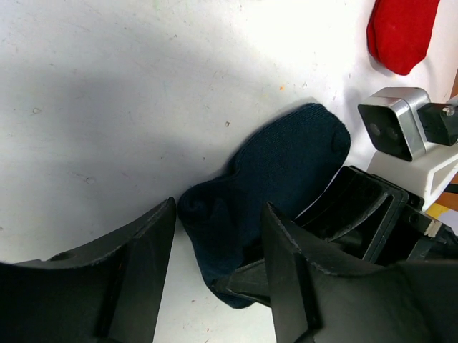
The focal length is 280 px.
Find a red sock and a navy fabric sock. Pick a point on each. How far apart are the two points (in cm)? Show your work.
Red sock: pixel (399, 28), depth ≈ 20.3 cm
Navy fabric sock: pixel (290, 160), depth ≈ 18.9 cm
Difference across the image ≈ 12.9 cm
Depth difference = 20.3 - 18.9 = 1.4 cm
Straight-line distance = sqrt(difference across the image^2 + depth difference^2) = sqrt(12.9^2 + 1.4^2) = 13.0 cm
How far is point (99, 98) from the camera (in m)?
0.112
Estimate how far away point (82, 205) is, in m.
0.124
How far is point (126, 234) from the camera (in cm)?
9.4
